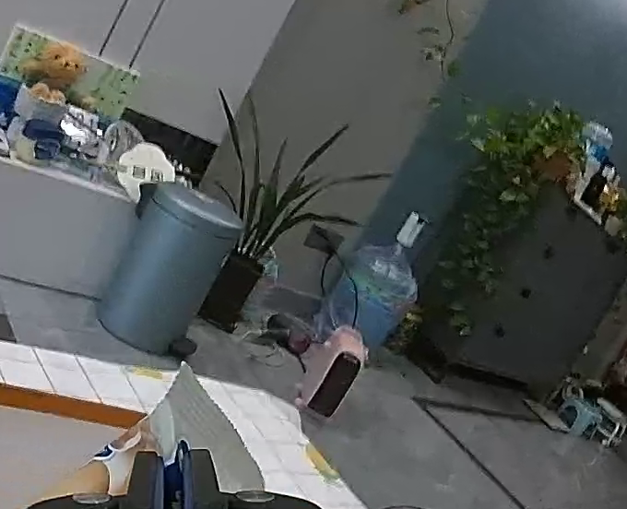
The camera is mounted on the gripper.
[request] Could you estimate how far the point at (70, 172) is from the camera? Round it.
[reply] 1.6 m
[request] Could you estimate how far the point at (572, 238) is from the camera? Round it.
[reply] 2.9 m
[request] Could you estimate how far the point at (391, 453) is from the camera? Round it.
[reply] 1.9 m
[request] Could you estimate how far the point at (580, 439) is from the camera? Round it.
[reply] 3.4 m
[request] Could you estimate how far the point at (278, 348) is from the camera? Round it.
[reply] 2.2 m
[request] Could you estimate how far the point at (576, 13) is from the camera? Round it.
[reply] 2.7 m
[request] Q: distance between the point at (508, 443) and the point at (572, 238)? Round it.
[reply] 0.9 m
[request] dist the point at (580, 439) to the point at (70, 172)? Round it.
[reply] 2.9 m
